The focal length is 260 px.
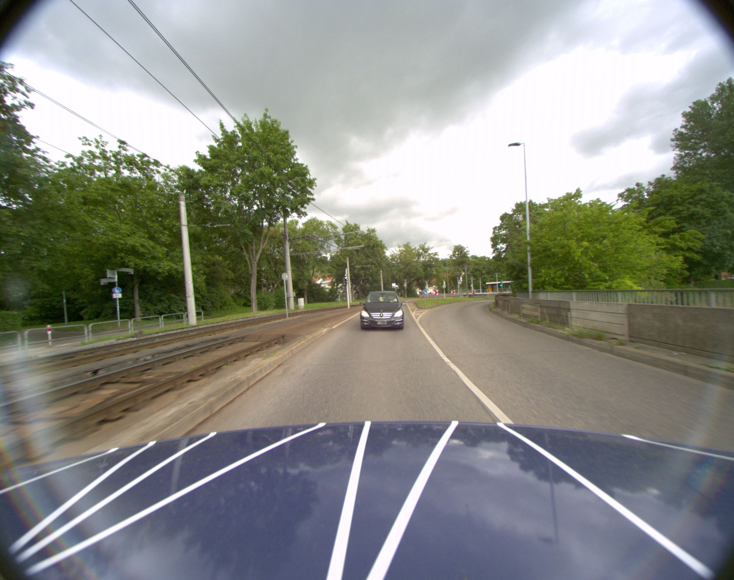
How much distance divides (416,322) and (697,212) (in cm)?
4731

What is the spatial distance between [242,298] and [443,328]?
28.5 m

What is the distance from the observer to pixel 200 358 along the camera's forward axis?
6990 mm

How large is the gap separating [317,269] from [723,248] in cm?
5481

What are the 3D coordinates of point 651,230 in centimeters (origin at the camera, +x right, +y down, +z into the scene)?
(3733, -828, 3401)

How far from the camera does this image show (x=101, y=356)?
827cm

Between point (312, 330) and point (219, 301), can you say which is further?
point (219, 301)

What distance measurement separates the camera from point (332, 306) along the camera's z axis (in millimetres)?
32364

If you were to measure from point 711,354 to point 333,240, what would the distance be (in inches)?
1643

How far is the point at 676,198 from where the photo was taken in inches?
1445

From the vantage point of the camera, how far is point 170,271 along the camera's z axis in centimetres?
1900

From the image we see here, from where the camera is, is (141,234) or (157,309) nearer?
(141,234)

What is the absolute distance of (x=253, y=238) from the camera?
76.1 feet

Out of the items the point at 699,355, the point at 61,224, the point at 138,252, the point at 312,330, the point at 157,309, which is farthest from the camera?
the point at 157,309

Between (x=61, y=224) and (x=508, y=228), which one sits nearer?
(x=61, y=224)

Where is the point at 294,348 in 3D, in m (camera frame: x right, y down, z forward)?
(-2.04, 1.54, 7.10)

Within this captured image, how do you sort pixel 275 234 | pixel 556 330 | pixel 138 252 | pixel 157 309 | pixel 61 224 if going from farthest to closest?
pixel 275 234, pixel 157 309, pixel 138 252, pixel 61 224, pixel 556 330

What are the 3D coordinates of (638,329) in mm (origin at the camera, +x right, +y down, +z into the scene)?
(5833, 782, 5577)

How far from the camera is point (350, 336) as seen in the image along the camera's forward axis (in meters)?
9.72

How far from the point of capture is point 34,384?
225 inches

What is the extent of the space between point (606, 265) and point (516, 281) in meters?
11.9

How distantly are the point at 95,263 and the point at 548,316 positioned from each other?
86.8 ft

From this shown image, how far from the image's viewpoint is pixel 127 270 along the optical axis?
1846cm
